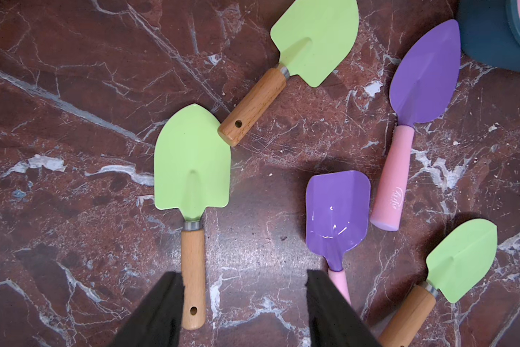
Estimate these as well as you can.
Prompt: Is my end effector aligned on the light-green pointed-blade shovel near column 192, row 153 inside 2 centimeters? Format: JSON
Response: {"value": false}

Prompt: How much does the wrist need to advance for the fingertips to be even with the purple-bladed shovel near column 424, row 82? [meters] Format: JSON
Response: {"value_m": 0.205}

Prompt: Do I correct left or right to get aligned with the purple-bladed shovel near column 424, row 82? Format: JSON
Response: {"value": "right"}

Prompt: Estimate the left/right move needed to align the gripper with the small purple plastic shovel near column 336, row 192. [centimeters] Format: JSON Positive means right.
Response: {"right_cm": 9.4}

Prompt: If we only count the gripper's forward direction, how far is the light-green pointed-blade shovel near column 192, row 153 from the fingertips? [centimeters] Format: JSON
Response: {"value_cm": 15.2}

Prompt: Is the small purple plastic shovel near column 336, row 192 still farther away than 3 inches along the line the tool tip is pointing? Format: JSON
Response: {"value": true}

